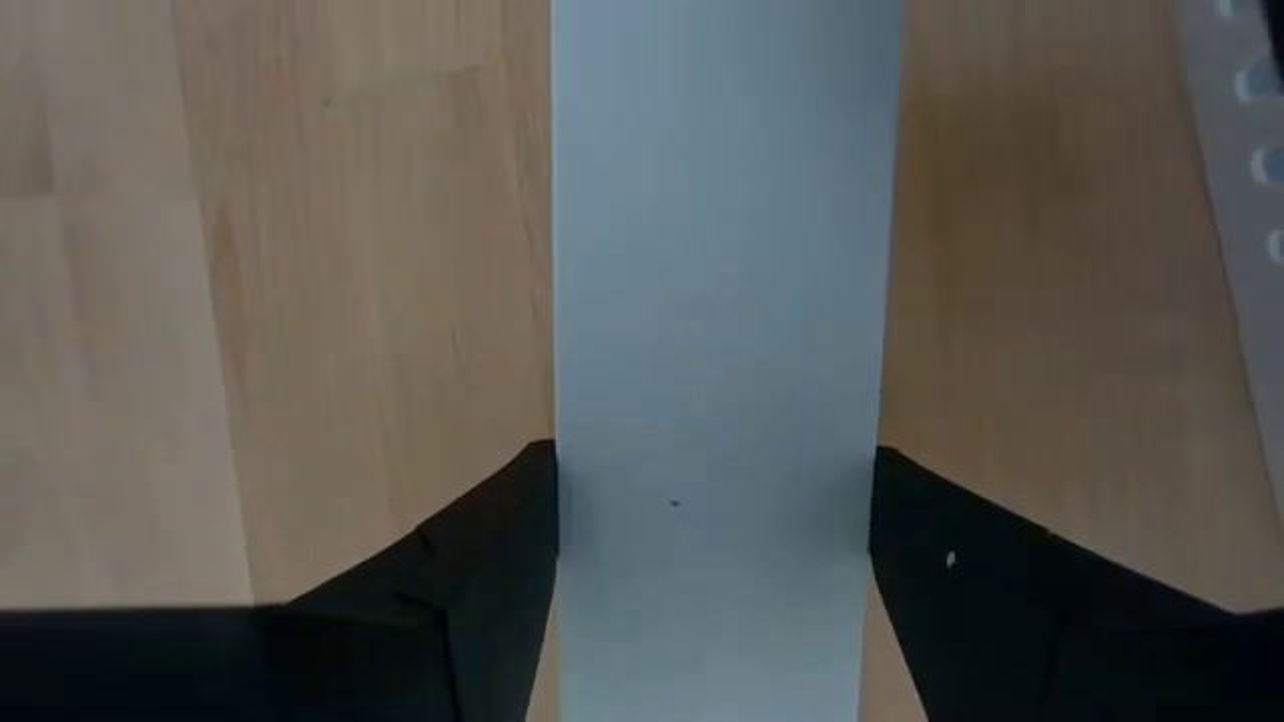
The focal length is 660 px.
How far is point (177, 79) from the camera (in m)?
0.173
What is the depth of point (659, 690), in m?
0.105
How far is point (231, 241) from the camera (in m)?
0.172
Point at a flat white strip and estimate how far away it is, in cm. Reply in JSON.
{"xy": [725, 301], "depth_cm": 10.1}
